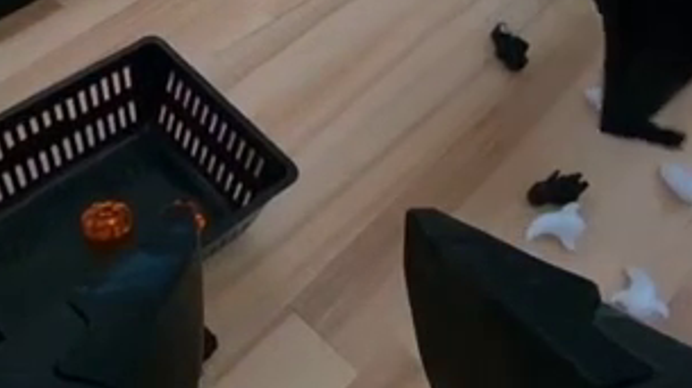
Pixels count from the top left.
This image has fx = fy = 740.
Input: Between the point at x=296, y=275 and the point at x=23, y=255, what's the distance, in millimeters?
Output: 134 mm.
Input: Say which is more distant from the camera: the point at x=296, y=275 or the point at x=579, y=375.
Output: The point at x=296, y=275.
Input: Give me the range from the camera to the point at x=21, y=196. Give it in millimeters.
Output: 357 mm.
Input: Depth reading at the point at x=23, y=255, in millimeters?
Output: 345 mm.
Input: Using depth, how far is the point at x=579, y=375 from the point at x=21, y=196, in millimeters?
Output: 344 mm.
